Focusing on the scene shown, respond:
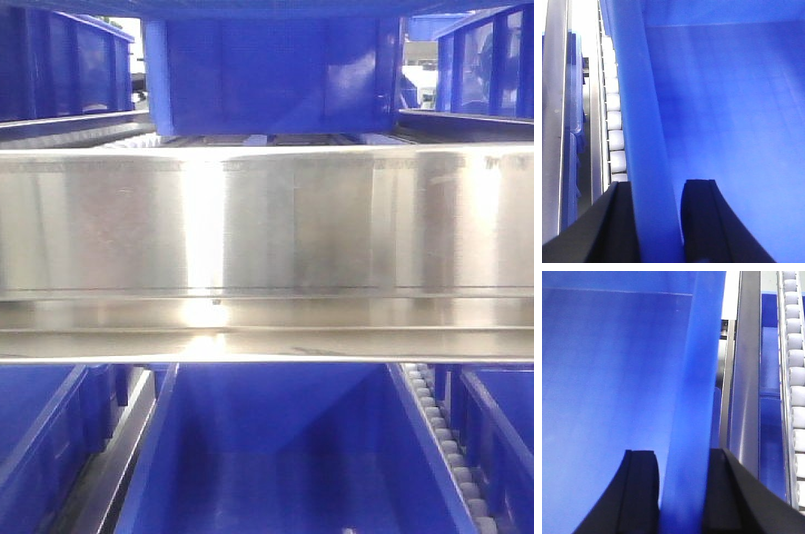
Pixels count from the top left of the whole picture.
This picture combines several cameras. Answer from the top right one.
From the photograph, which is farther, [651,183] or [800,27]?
[800,27]

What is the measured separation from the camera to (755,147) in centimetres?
29.5

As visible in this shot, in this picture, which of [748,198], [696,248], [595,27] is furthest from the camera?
[595,27]

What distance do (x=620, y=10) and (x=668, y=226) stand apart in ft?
0.32

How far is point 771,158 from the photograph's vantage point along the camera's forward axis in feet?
0.96

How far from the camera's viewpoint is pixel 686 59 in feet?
1.08

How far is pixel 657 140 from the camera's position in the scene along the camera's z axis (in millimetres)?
108

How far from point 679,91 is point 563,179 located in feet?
0.59

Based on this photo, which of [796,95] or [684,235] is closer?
[684,235]

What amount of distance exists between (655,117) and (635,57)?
31 mm

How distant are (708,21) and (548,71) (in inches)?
9.48

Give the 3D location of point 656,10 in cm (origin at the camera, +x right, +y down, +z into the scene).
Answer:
(-2.0, -14.6, 32.0)

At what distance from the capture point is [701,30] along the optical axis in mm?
347

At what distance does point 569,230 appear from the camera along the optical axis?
0.255 ft

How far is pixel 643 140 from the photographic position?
0.11 metres

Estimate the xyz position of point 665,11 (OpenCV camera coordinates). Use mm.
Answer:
(-10, -144, 323)

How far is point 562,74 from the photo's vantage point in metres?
0.40
